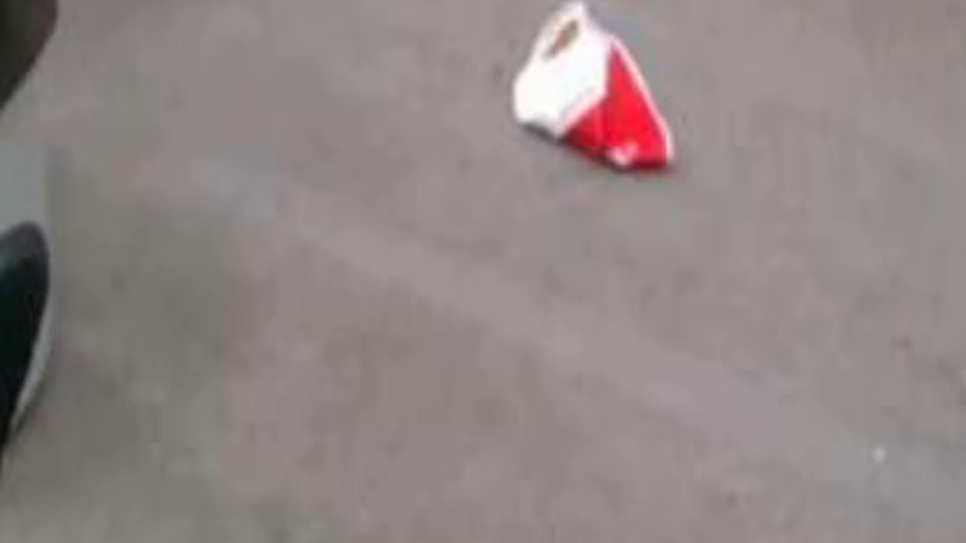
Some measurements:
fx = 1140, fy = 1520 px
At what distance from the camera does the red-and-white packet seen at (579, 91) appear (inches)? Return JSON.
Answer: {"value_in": 36.5}
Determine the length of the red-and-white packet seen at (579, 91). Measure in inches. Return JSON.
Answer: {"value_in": 4.6}
